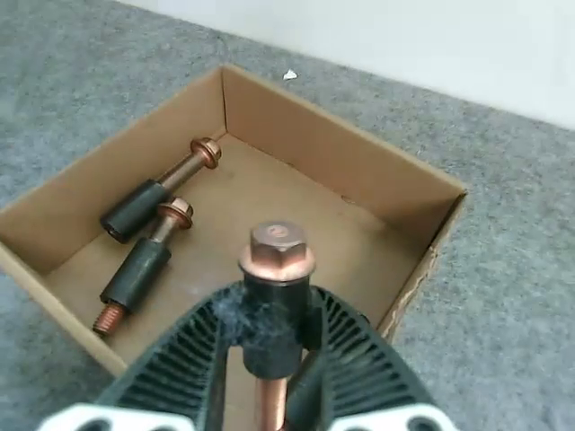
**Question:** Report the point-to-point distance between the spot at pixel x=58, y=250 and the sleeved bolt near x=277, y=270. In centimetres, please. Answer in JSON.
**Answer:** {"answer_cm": 15.1}

